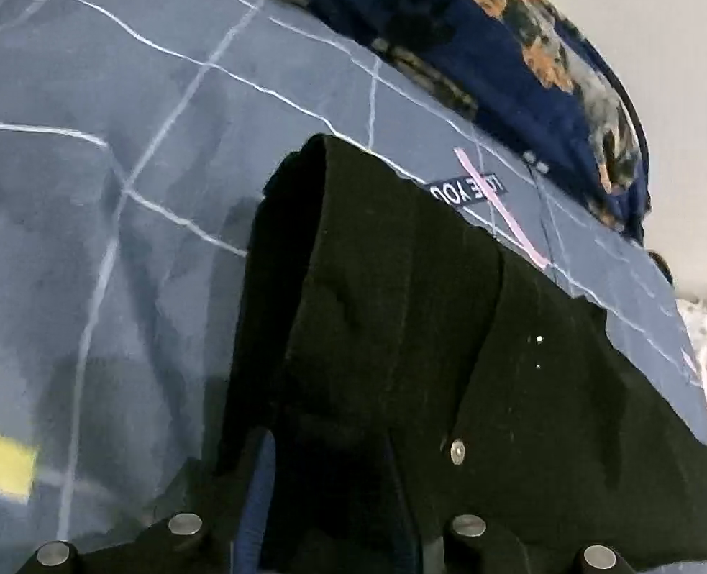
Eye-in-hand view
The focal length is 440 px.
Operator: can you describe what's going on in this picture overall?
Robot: a gripper is reaching in from the bottom edge toward a dark piece of cloth, which looks like clothing, lying on a blue-grey sheet with pale crossing lines. behind it there's a navy floral fabric item, and a plain pale wall shows in the top right corner.
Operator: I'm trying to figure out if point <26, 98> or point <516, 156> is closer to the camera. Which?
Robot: It's point <26, 98>.
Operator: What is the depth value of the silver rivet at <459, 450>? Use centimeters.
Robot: The silver rivet at <459, 450> sits about 18.1 centimetres away.
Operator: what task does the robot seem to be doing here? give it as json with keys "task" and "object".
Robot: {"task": "handling or possibly folding a garment", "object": "black cloth item"}
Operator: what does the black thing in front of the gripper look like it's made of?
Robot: it looks like it's made of woven fabric, maybe denim or something similar.
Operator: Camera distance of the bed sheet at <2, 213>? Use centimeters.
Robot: I'd estimate 12.8 centimetres.
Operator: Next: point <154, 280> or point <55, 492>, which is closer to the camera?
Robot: Pretty sure it's point <55, 492>.
